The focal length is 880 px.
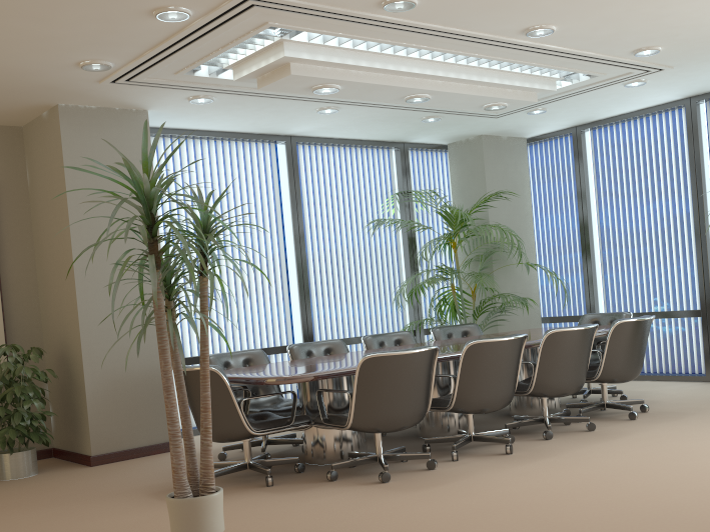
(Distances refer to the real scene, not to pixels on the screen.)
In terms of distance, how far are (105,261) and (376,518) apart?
393 centimetres

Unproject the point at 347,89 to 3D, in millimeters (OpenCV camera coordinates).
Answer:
(-51, -1381, 7038)

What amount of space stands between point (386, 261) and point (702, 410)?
14.1 feet

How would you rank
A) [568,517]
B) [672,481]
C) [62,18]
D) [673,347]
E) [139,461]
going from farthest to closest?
[673,347]
[139,461]
[62,18]
[672,481]
[568,517]

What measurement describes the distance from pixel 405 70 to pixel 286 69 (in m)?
1.00

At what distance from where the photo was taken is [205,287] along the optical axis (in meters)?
4.00

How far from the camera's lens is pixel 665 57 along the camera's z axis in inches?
297

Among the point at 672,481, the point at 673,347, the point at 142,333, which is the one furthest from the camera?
the point at 673,347

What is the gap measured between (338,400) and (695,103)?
536 cm

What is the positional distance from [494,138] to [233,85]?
4275mm

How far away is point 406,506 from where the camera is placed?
4976 millimetres

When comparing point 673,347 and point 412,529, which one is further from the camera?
point 673,347

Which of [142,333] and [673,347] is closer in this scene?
[142,333]

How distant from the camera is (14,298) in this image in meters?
8.09

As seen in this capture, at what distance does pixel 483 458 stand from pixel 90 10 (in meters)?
3.87

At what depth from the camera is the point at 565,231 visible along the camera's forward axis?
10.9m

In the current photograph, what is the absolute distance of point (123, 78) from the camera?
6866 millimetres

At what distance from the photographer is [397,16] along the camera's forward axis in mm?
5916

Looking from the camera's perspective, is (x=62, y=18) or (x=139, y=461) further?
(x=139, y=461)

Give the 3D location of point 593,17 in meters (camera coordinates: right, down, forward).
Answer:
(1.68, -1.74, 6.26)

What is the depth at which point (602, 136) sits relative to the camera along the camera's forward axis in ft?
34.2

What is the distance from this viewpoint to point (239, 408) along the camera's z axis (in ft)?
19.2

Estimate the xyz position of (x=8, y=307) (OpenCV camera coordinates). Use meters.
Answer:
(-3.10, 0.38, 8.06)
